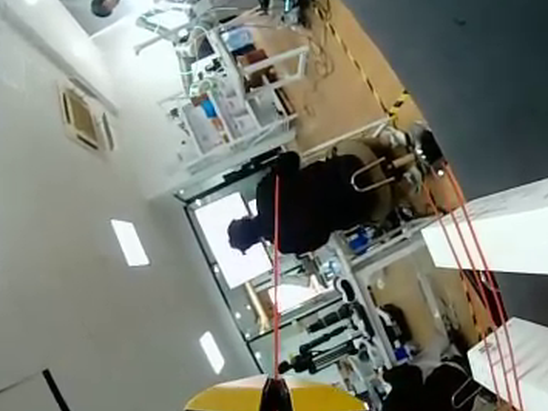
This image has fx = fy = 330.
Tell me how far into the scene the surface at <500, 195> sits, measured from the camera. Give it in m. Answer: 0.35 m.
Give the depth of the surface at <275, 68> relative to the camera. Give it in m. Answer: 4.08 m.
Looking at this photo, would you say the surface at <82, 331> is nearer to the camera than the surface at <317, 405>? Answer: No.
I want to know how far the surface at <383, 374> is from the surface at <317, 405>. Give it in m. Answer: 2.09 m.
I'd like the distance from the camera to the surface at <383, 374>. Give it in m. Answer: 1.77 m.
